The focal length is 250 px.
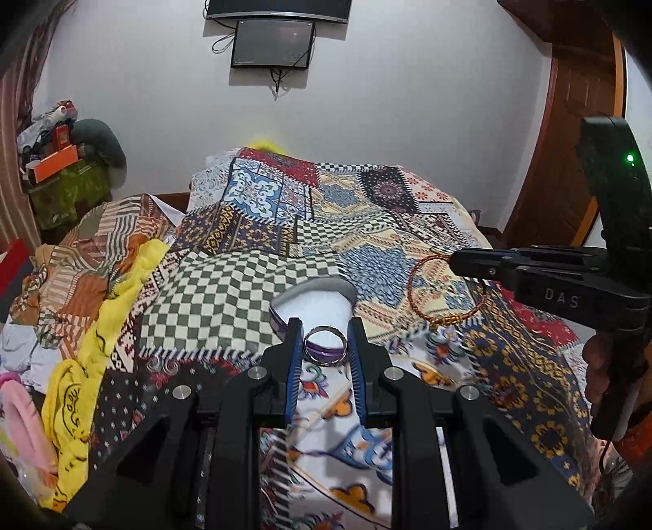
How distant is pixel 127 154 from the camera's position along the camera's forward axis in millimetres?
1055

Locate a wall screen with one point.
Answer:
(273, 43)

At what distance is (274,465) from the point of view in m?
0.144

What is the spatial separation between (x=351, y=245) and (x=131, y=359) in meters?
0.365

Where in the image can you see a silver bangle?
[325,352]

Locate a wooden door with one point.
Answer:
[571, 143]

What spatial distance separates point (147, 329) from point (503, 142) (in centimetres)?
224.0

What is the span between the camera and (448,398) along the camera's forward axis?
67mm

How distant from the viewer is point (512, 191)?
68.11 inches

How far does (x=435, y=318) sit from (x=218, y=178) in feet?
1.715

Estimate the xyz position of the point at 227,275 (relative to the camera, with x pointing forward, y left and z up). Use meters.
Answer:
(0.307, 0.129, -0.017)

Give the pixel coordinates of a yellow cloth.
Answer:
(120, 288)

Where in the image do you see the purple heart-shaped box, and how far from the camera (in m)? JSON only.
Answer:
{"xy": [314, 302], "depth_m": 0.282}

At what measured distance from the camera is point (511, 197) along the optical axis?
68.69 inches

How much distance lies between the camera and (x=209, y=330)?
24.8cm

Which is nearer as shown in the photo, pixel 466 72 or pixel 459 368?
pixel 459 368

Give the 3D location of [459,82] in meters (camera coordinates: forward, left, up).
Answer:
(1.137, -0.858, 1.163)

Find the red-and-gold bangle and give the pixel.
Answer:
(444, 294)

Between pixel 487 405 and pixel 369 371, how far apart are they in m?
0.045

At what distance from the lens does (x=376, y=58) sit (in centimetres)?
102.8

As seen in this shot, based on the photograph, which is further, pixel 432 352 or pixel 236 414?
pixel 432 352

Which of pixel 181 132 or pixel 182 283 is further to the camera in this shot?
pixel 181 132

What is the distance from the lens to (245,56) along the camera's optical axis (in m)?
0.872
